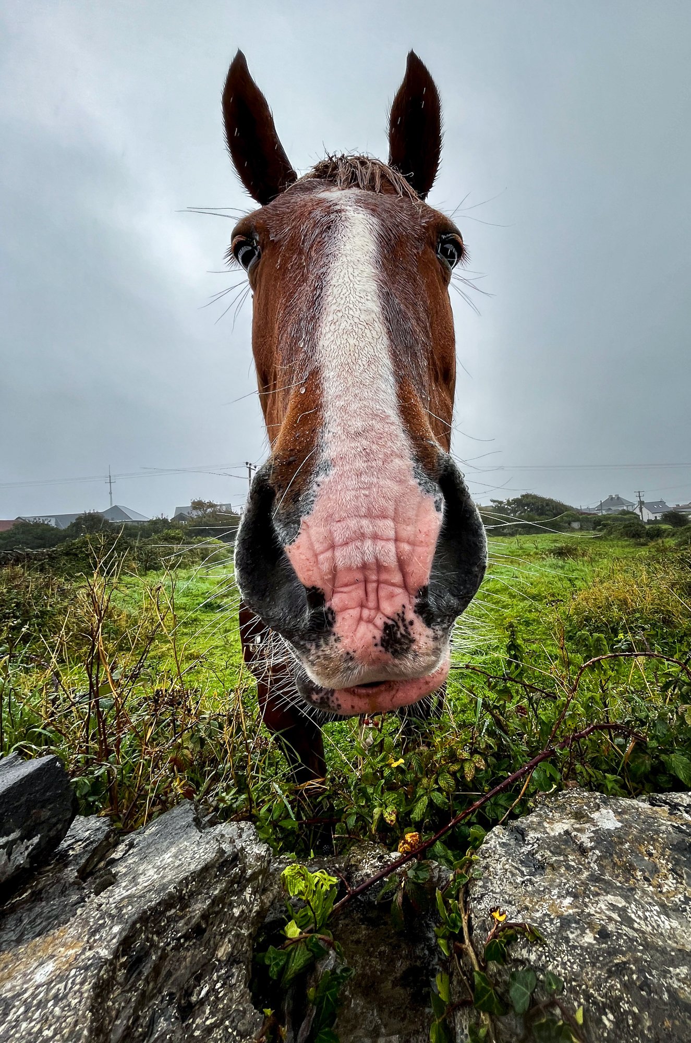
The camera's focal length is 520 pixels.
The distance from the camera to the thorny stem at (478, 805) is 463 millimeters.
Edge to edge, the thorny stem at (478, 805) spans 7 millimeters.
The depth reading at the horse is 474 millimeters.
